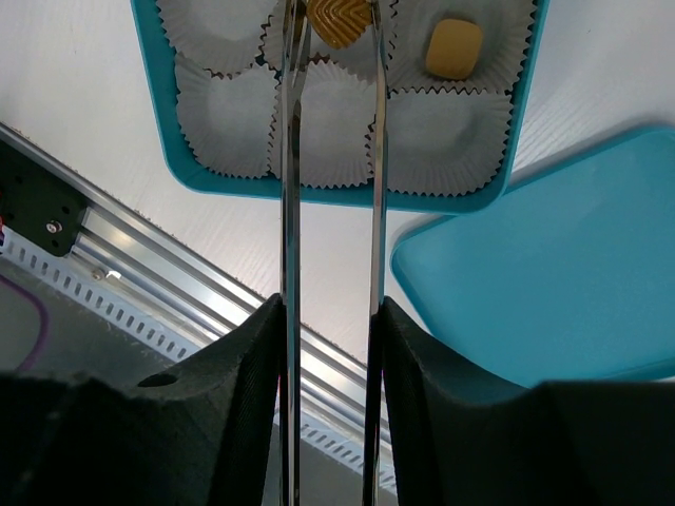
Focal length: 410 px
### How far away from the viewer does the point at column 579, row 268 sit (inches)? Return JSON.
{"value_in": 10.8}

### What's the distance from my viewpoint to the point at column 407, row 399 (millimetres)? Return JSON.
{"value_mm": 82}

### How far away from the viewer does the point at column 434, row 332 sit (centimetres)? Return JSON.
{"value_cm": 32.1}

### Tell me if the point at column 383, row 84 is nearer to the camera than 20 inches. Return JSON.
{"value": true}

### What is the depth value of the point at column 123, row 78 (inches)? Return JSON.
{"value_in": 10.6}

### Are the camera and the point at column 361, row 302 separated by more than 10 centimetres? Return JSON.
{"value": true}

